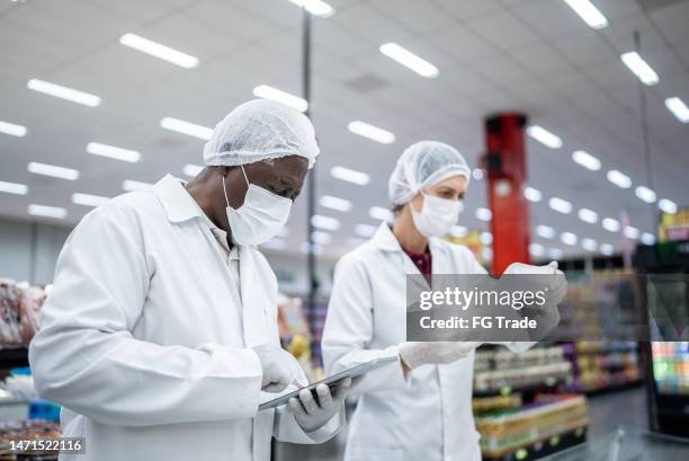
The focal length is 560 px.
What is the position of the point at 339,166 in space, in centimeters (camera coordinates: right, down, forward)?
(-10, -127, 1120)

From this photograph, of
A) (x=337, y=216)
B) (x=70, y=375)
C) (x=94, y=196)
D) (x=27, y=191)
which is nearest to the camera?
(x=70, y=375)

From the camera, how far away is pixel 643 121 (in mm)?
8633

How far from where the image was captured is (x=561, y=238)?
20672 mm

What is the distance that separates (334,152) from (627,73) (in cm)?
494

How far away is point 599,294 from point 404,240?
3.18ft

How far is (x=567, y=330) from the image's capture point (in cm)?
117

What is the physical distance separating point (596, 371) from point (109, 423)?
37.4 ft

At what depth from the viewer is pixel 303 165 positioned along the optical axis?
149 cm

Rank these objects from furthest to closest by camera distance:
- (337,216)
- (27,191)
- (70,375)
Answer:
(337,216)
(27,191)
(70,375)

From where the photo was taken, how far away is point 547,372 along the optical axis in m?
6.22

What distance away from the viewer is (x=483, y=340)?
3.80ft

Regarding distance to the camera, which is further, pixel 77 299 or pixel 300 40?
pixel 300 40

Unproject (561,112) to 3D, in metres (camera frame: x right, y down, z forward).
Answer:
(3.24, -1.77, 8.45)

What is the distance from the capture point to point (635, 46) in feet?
21.1

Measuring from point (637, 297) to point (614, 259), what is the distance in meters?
24.1

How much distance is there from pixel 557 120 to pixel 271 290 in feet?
26.9

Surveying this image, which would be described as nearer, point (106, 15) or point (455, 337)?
point (455, 337)

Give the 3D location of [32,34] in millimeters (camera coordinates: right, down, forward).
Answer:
(-1310, -822, 2369)

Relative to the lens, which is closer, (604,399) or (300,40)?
(300,40)

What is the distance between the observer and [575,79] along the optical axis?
23.9ft

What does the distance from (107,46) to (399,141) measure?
5203 mm

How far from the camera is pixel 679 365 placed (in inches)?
113
